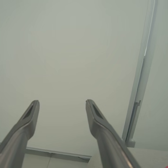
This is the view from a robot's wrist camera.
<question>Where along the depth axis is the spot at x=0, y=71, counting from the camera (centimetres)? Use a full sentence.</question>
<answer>The spot at x=0, y=71 lies at roughly 64.1 centimetres from the camera.</answer>
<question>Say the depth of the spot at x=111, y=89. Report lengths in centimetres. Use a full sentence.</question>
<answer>The estimated depth of the spot at x=111, y=89 from the camera is 74.0 centimetres.</answer>
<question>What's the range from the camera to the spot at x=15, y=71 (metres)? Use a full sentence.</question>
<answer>In camera coordinates, the spot at x=15, y=71 has a depth of 0.653 metres.</answer>
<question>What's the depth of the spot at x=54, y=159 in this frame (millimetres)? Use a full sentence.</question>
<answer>From the viewpoint of this photo, the spot at x=54, y=159 is 811 millimetres away.</answer>
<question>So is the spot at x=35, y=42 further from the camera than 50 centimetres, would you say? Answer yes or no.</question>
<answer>yes</answer>
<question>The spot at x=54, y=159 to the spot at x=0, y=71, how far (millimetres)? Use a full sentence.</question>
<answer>The vector from the spot at x=54, y=159 to the spot at x=0, y=71 has a length of 735 millimetres.</answer>
